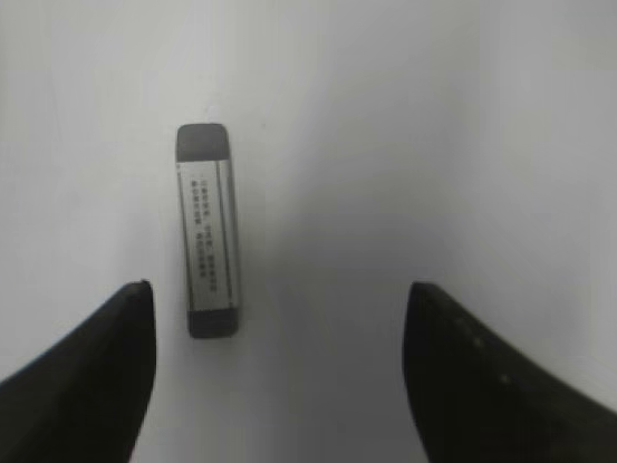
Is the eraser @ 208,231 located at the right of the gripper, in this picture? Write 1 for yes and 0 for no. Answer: 0
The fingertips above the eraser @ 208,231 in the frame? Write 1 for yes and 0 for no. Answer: 0
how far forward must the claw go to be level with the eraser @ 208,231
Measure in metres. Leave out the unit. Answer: 0.050
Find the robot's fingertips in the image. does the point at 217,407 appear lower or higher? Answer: lower
